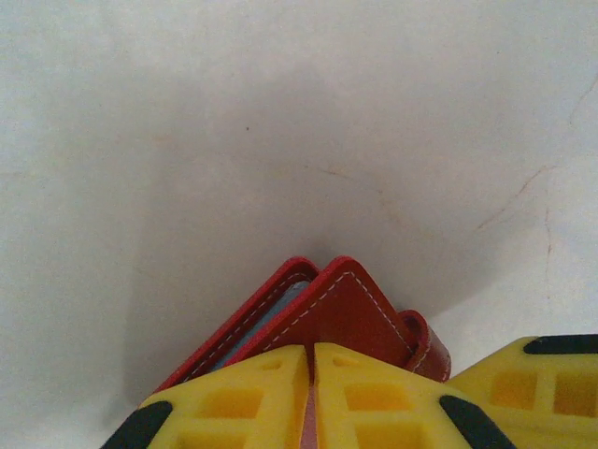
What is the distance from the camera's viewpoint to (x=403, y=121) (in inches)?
4.11

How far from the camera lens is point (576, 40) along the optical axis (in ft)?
0.405

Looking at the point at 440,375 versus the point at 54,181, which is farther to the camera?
the point at 440,375

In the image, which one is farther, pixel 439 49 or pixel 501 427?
pixel 439 49

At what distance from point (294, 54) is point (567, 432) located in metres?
0.099

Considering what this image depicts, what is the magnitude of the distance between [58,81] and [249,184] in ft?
0.144

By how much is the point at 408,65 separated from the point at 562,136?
7.4 centimetres

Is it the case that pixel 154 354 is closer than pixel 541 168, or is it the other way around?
pixel 154 354

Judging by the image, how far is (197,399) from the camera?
0.064m

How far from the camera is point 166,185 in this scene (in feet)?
0.275

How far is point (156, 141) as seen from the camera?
0.265ft

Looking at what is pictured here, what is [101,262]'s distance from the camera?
3.24 inches

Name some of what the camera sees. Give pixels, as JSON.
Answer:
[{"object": "blue card", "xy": [278, 307]}]

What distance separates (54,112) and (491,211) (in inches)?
5.10

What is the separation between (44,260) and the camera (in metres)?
0.078

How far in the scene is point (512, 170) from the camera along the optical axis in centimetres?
12.7

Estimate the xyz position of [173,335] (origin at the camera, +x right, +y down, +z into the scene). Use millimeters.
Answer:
(-32, 28, 93)

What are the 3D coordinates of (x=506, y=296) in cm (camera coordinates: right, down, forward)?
(8.2, 2.9, 14.3)
